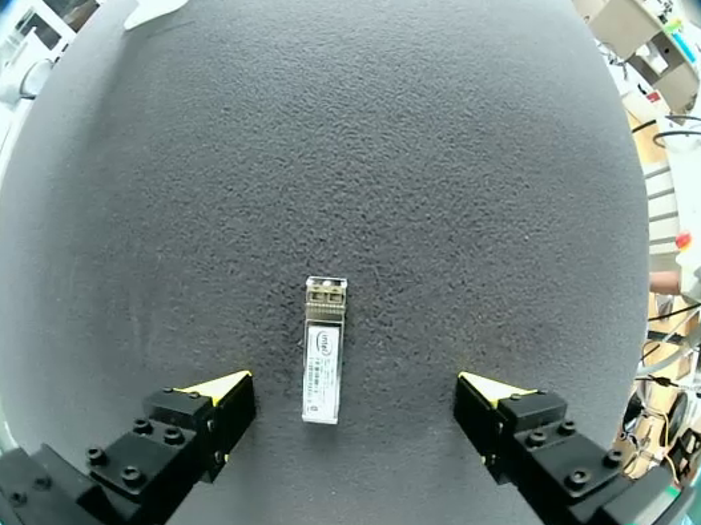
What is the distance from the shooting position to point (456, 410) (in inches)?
3.81

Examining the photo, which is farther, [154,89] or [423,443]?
[154,89]

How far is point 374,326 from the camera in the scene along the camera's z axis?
0.101 meters

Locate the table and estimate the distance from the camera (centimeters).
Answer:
[315, 149], 10.9 centimeters

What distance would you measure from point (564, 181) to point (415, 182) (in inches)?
3.27

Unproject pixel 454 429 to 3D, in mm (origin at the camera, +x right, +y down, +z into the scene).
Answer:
(43, 69, 95)

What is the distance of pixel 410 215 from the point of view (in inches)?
4.14

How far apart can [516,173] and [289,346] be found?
4.84 inches

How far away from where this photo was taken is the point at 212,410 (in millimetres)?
69

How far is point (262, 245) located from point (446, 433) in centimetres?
10.7

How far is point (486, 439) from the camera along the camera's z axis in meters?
0.072

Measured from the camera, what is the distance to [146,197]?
4.23 inches

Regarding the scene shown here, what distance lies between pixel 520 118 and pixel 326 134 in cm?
9.9

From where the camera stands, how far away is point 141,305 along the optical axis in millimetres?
102

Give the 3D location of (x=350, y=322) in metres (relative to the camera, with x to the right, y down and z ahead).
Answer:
(0.000, 0.022, 0.102)

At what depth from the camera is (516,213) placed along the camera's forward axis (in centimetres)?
10.5
